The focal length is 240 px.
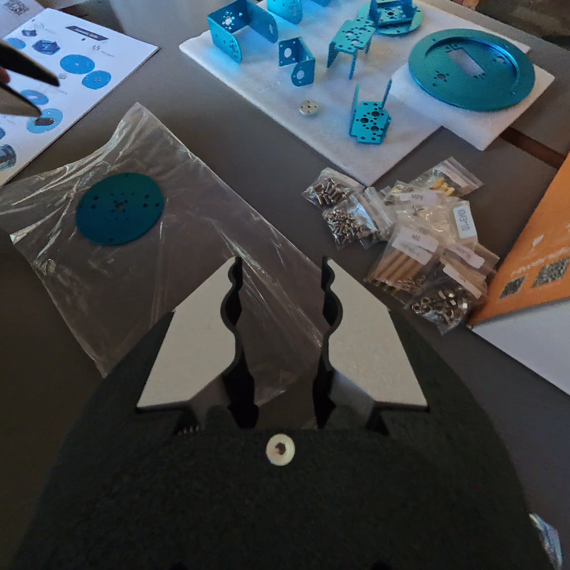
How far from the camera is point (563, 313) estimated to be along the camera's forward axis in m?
0.12

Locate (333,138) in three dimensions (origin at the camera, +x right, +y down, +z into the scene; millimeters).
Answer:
(49, -147, 240)

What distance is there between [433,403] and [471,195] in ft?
0.75

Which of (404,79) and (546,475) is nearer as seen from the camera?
(546,475)

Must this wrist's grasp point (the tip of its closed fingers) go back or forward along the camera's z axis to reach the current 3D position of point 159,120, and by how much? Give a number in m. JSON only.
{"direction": "forward", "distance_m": 0.109}

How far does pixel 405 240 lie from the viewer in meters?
0.18

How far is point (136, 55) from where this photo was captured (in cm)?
30.3

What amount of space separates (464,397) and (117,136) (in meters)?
0.35

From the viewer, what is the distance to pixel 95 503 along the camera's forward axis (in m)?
0.04

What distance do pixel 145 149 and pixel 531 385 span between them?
0.38 m

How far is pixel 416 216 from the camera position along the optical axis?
18.9 cm

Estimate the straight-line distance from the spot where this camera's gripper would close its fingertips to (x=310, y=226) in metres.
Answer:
0.07

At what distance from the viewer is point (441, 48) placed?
9.95 inches

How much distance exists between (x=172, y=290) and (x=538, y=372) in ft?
0.88

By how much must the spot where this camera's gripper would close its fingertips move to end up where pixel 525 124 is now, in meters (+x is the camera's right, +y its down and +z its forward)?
(0.243, -0.147, 0.089)

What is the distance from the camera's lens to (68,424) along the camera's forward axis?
0.16m

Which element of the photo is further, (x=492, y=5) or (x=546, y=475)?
(x=492, y=5)

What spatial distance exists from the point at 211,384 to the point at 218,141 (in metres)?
0.26

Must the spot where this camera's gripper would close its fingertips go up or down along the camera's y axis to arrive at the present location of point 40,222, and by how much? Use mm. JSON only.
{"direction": "up", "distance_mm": 42}

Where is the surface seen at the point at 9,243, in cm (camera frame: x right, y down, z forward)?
(-24.8, -3.7, 21.5)

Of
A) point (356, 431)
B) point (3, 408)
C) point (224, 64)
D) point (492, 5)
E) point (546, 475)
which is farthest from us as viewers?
point (492, 5)

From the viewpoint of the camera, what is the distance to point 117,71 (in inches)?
11.59

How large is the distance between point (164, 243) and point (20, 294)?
122mm

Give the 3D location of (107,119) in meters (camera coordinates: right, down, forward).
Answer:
(-0.198, -0.185, 0.266)

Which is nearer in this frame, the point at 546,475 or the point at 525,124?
the point at 546,475

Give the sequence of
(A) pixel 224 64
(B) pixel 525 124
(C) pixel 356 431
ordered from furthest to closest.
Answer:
1. (A) pixel 224 64
2. (B) pixel 525 124
3. (C) pixel 356 431

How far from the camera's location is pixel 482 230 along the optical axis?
202 mm
